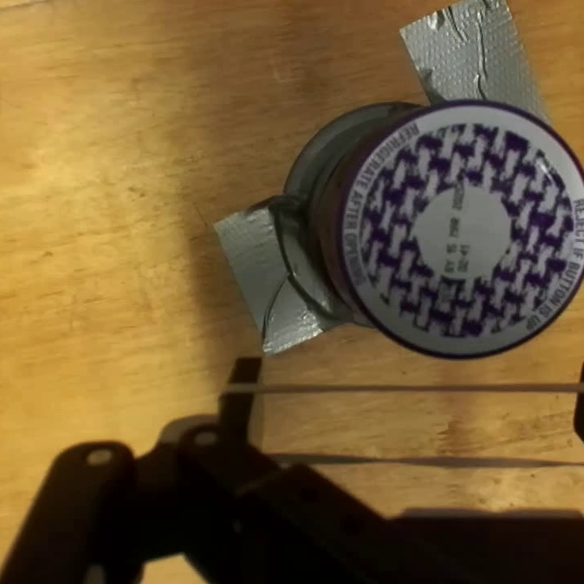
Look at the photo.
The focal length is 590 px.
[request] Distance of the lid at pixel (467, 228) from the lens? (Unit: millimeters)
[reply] 151 millimeters
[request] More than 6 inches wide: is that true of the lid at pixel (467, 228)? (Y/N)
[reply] N
